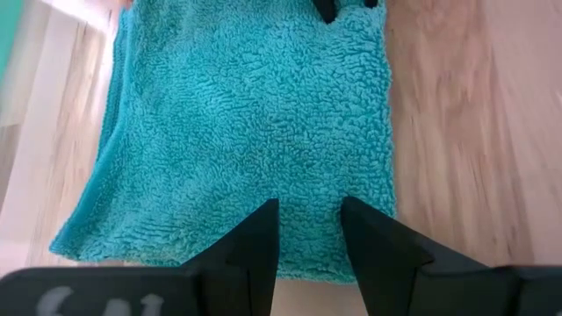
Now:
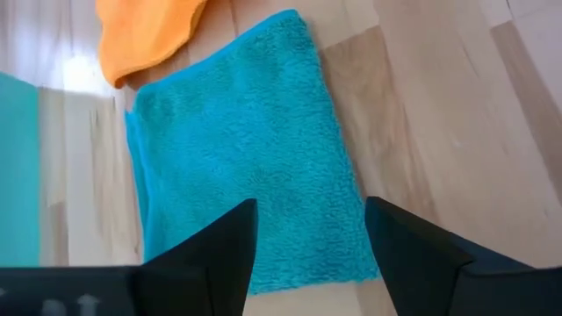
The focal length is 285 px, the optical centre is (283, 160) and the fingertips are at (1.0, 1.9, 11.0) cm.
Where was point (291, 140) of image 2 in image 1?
[318, 82]
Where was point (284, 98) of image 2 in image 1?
[327, 34]
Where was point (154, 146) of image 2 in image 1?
[145, 59]
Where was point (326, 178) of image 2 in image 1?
[353, 145]
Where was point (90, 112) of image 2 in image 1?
[78, 28]
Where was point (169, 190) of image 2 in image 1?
[145, 114]
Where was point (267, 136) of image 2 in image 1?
[286, 70]
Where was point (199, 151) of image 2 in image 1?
[197, 76]
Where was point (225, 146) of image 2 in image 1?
[230, 75]
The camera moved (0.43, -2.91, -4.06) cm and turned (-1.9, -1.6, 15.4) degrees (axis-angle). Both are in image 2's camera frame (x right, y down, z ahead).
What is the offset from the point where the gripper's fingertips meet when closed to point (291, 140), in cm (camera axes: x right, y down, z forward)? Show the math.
In image 1: (318, 82)
Lens distortion: small
With the camera's turn undone = (318, 82) rotated by (1.9, 1.6, -15.4) degrees = (303, 64)
Disparity in y = 64 − 140 = -76 px
Pixels from centre = 64 − 160 = -96 px
Depth = (focal length × move down − pixels from centre × move ahead) ÷ disparity = (285 × (-2.91) − (-96) × (-4.06)) ÷ (-76) = (-829.35 − 389.76) ÷ (-76) = -1219.11 ÷ (-76) = 16.0 cm
Right of the camera = (x − centre x) × depth ÷ focal length = (291 − 283) × 16.0 ÷ 285 = 0.4 cm
Down from the camera = (y − centre y) × depth ÷ focal length = (140 − 160) × 16.0 ÷ 285 = -1.1 cm
From the fingertips = (right, down, depth) − fingertips = (0.4, -1.1, 16.0) − (1.0, 1.9, 11.0) = (-0.6, -3.0, 5.0) cm
Between the fingers? no
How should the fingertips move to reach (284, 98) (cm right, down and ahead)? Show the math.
In image 1: (327, 34)
Lens distortion: small
With the camera's turn undone = (327, 34) rotated by (1.9, 1.6, -15.4) degrees = (299, 14)
Disparity in y = 14 − 98 = -84 px
Pixels from centre = 14 − 160 = -146 px
Depth = (focal length × move down − pixels from centre × move ahead) ÷ disparity = (285 × (-2.91) − (-146) × (-4.06)) ÷ (-84) = (-829.35 − 592.76) ÷ (-84) = -1422.11 ÷ (-84) = 16.9 cm
Right of the camera = (x − centre x) × depth ÷ focal length = (284 − 283) × 16.9 ÷ 285 = 0.1 cm
Down from the camera = (y − centre y) × depth ÷ focal length = (98 − 160) × 16.9 ÷ 285 = -3.7 cm
From the fingertips = (right, down, depth) − fingertips = (0.1, -3.7, 16.9) − (1.0, 1.9, 11.0) = (-0.9, -5.6, 5.9) cm
Between the fingers? no
